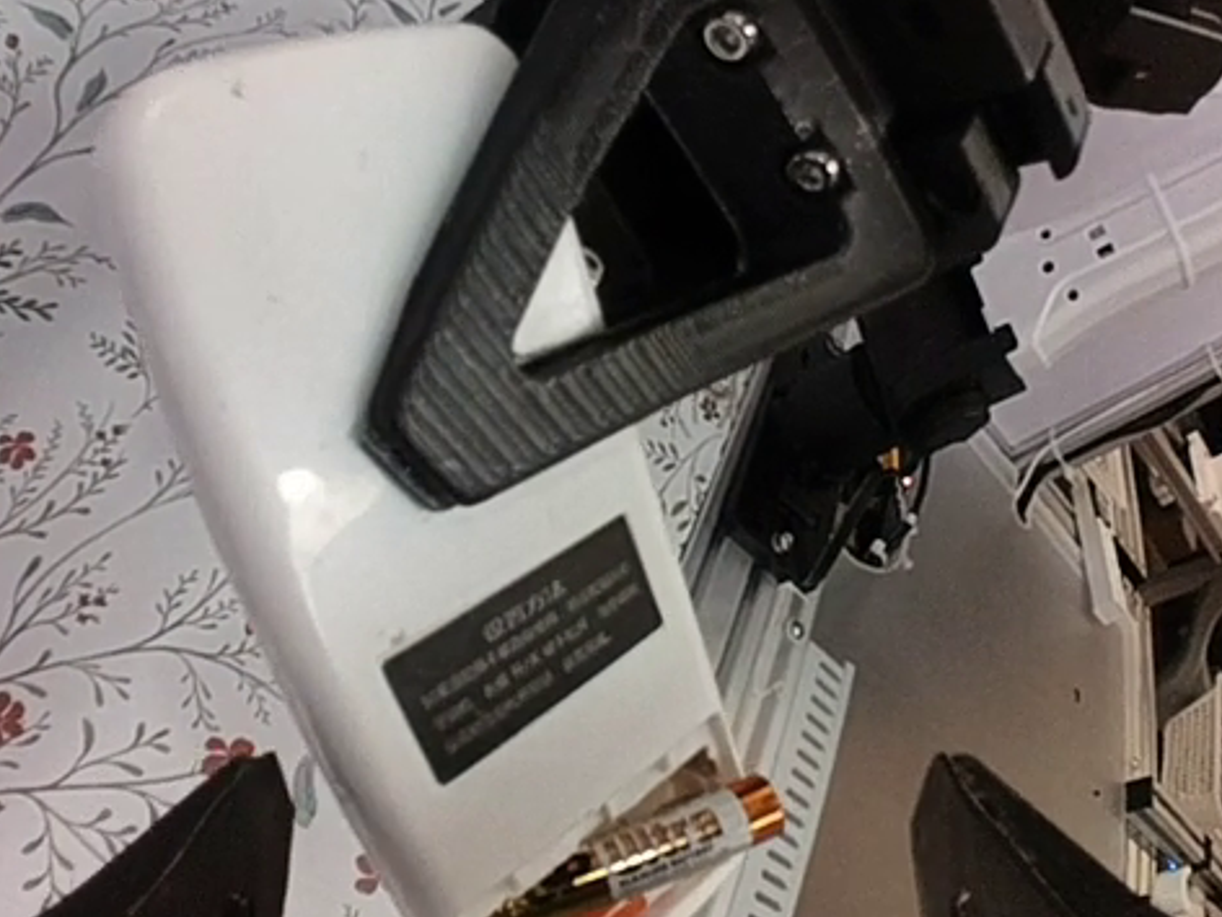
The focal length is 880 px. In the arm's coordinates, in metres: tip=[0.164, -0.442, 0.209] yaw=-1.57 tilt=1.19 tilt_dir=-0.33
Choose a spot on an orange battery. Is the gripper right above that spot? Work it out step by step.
Orange battery: at (648, 871)
Spot straight below the gripper: (561, 823)
Error right in the image ≈ 0.015 m
Error up in the image ≈ -0.005 m
Image right, in the arm's axes = (cos(yaw), sin(yaw)) = (cos(-1.57), sin(-1.57)) = (0.001, -1.000)
Image up, in the arm's axes = (-sin(yaw), cos(yaw)) = (1.000, 0.001)
Move = error right × image right + error up × image up = 0.015 × (0.001, -1.000) + (-0.005) × (1.000, 0.001) = (-0.005, -0.015) m
Target = tip + move = (0.164, -0.442) + (-0.005, -0.015) = (0.159, -0.457) m
Distance to move = √((-0.005)² + (-0.015)²) = 0.016 m
Lined up (within 0.02 m)? 0.016 < 0.02, so yes
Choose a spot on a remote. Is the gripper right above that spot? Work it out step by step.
Remote: at (324, 400)
Spot straight below the gripper: (561, 823)
Error right in the image ≈ -0.044 m
Error up in the image ≈ 0.035 m
Image right, in the arm's axes = (cos(yaw), sin(yaw)) = (cos(-1.57), sin(-1.57)) = (0.001, -1.000)
Image up, in the arm's axes = (-sin(yaw), cos(yaw)) = (1.000, 0.001)
Move = error right × image right + error up × image up = -0.044 × (0.001, -1.000) + 0.035 × (1.000, 0.001) = (0.035, 0.044) m
Target = tip + move = (0.164, -0.442) + (0.035, 0.044) = (0.199, -0.398) m
Distance to move = √(0.035² + 0.044²) = 0.056 m
Lined up (within 0.02 m)? 0.056 ≥ 0.02, so no
